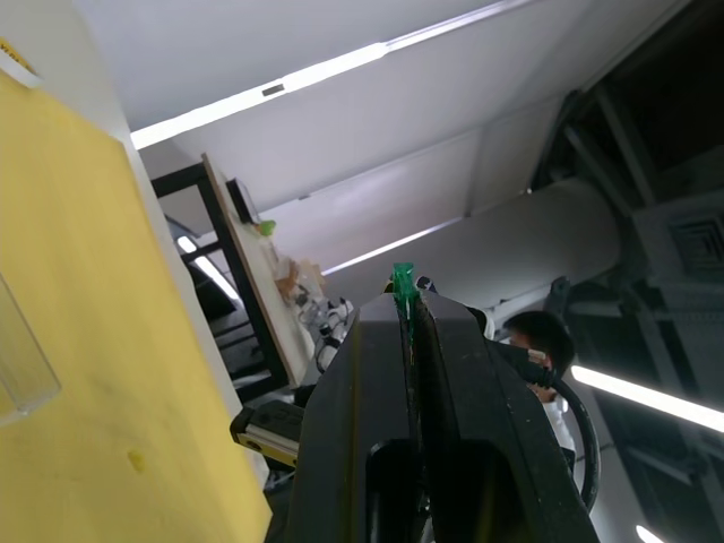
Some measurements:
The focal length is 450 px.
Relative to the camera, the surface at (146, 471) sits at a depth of 32.5 centimetres.
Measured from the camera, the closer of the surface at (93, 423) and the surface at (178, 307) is the surface at (93, 423).
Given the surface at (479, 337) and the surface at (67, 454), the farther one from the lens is the surface at (67, 454).
